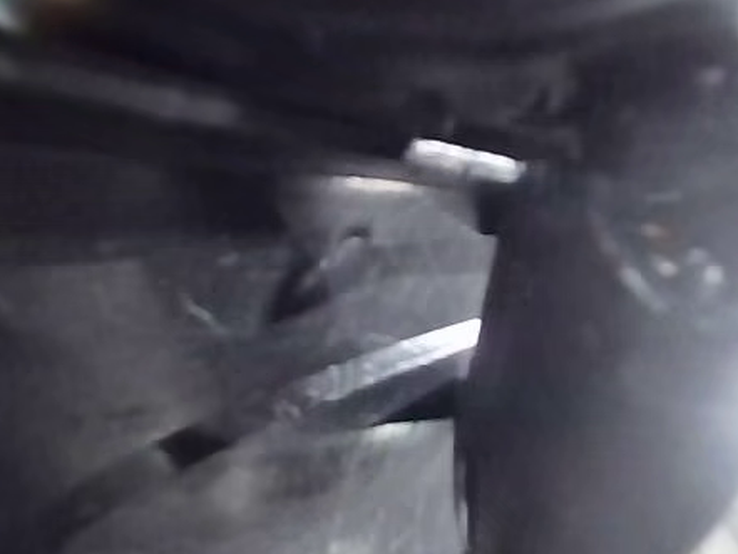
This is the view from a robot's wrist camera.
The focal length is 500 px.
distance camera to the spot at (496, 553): 2.7 in
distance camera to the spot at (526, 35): 1.9 in
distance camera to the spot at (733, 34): 1.9 in
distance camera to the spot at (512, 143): 2.4 in
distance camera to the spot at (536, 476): 2.4 in
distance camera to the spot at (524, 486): 2.4 in
